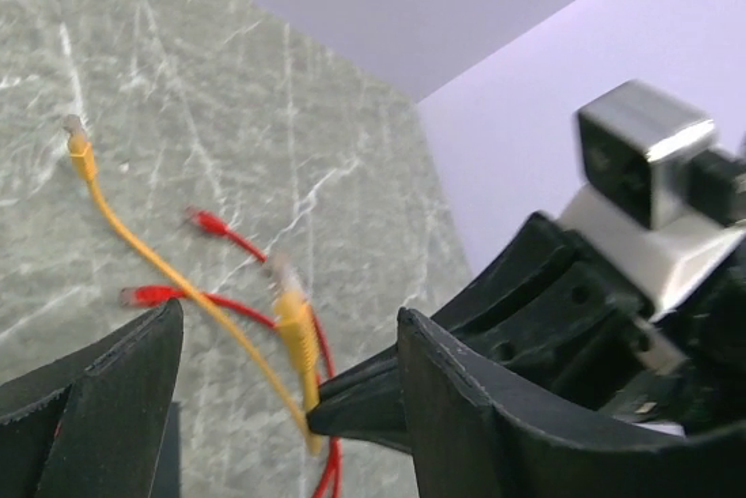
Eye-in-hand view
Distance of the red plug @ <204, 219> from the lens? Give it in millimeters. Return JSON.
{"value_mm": 447}
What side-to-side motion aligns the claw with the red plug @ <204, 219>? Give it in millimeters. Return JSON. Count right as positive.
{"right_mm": -85}
